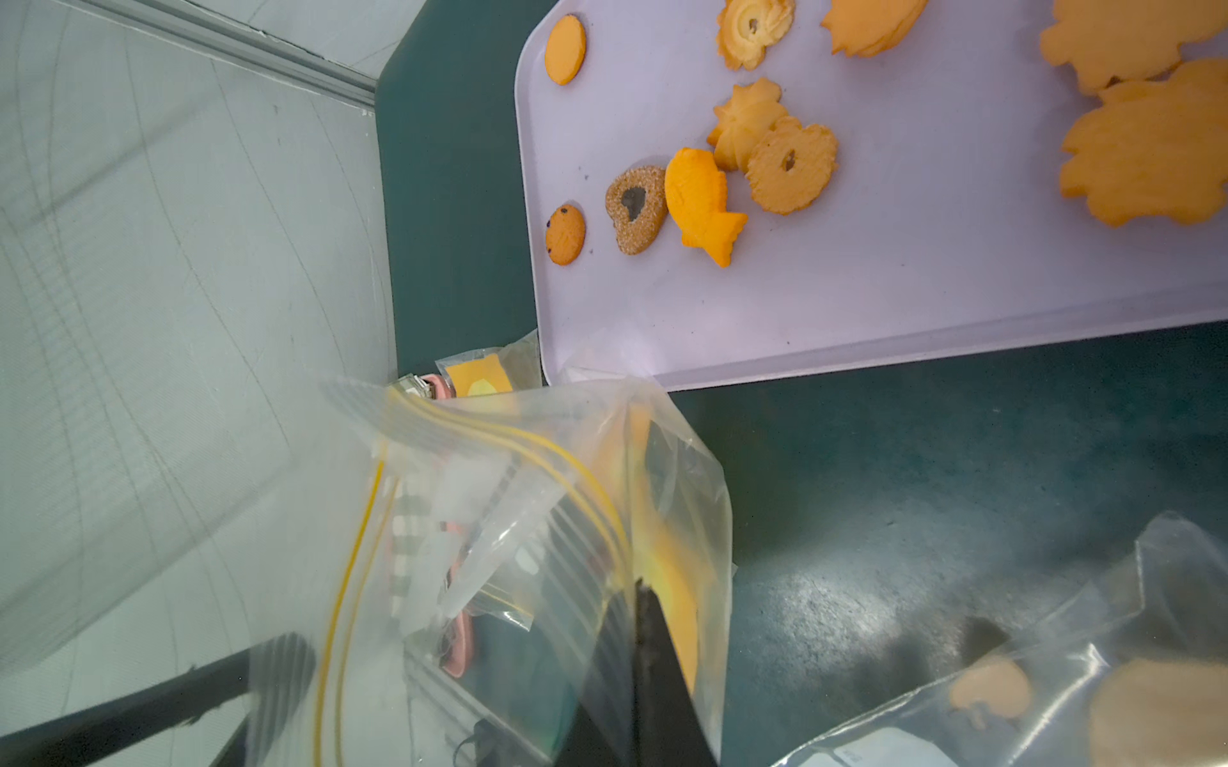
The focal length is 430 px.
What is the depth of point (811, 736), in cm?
21.8
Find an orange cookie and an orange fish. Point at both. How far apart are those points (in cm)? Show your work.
Orange cookie: pixel (790, 166), depth ≈ 21.2 cm
Orange fish: pixel (697, 187), depth ≈ 23.2 cm
Gap across the image ≈ 4.3 cm
Depth gap = 23.2 - 21.2 = 2.0 cm
Distance = √(gap across the image² + depth gap²) = √(4.3² + 2.0²) = 4.7 cm
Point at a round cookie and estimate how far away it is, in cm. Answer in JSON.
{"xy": [637, 190], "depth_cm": 27.5}
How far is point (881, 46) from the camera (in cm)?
18.3
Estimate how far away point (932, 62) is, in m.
0.175
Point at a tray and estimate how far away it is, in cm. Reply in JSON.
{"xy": [940, 257], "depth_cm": 17.5}
